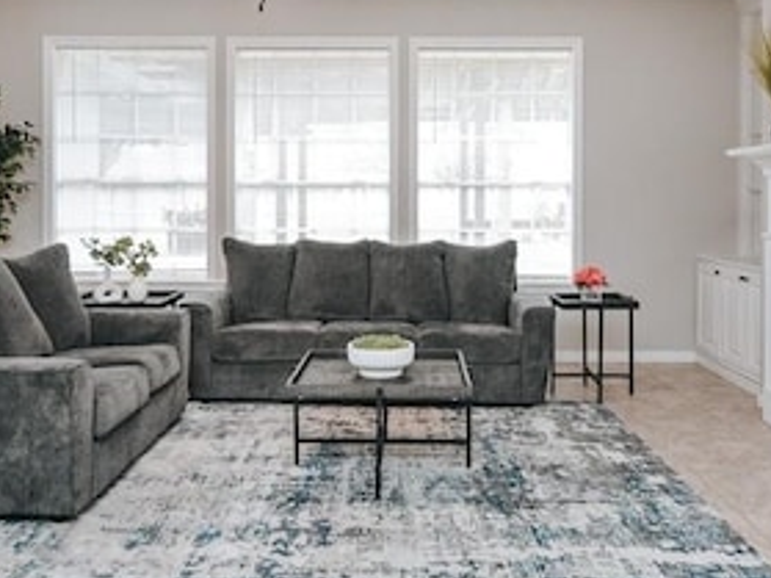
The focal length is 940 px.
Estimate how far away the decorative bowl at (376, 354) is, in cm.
411.7
